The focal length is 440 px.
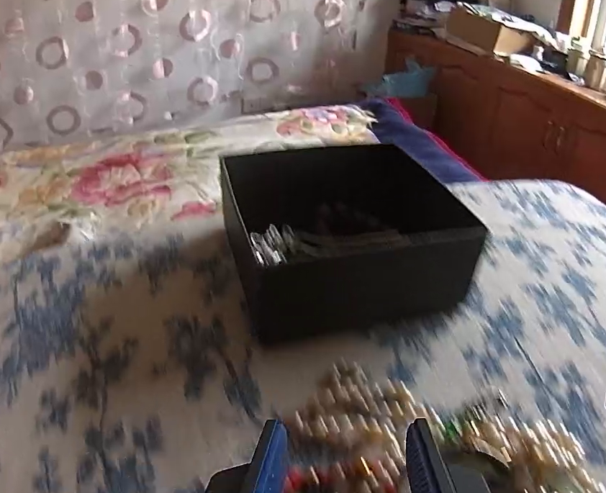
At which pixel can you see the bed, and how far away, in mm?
(75,336), 231 mm

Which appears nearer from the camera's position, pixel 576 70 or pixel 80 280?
pixel 80 280

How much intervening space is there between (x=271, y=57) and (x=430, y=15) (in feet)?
2.548

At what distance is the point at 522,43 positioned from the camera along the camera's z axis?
1509mm

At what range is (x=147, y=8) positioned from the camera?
1645mm

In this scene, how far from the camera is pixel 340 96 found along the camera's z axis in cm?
217.4

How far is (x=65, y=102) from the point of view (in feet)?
5.605

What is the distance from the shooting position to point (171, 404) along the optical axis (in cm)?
19.6

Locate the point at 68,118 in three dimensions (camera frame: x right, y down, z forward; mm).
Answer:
(-1059, -615, 1754)

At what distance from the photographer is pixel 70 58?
161.4cm

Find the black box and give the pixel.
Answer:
[348,234]

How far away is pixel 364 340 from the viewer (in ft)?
0.766

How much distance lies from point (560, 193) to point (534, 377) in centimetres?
27.5

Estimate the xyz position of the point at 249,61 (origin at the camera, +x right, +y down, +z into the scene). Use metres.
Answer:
(-0.263, -0.877, 1.954)

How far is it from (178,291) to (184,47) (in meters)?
1.863

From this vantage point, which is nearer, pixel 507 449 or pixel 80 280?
pixel 507 449

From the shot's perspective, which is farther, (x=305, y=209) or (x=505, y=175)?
(x=505, y=175)

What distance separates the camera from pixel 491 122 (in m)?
1.602

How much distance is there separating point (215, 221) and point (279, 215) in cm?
5.2
